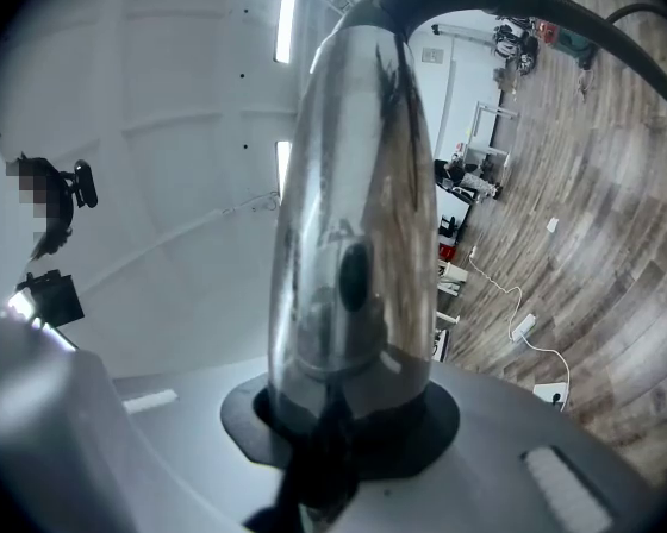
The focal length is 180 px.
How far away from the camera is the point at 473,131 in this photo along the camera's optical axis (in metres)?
2.078

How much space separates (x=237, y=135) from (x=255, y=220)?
1.396 metres

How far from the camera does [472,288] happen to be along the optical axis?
222.6 cm

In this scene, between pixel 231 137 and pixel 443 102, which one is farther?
pixel 443 102

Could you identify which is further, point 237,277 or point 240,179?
point 237,277

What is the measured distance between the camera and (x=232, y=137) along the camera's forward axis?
203.0cm

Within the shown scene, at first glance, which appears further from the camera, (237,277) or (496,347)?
(237,277)

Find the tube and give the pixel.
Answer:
[353, 221]

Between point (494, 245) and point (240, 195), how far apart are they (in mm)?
3776

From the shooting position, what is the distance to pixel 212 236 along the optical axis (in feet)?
8.096

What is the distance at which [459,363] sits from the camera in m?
1.625

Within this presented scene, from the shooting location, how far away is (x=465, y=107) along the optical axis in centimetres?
273.6

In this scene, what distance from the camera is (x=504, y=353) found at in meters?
0.941

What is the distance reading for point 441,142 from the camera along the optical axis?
11.569 ft

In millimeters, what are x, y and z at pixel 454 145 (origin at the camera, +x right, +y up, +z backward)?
(3003, 3036, -3402)

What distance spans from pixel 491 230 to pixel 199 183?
4266 mm

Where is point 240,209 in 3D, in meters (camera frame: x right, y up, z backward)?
(-1.506, 0.891, -2.652)

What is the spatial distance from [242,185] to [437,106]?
4.807 meters
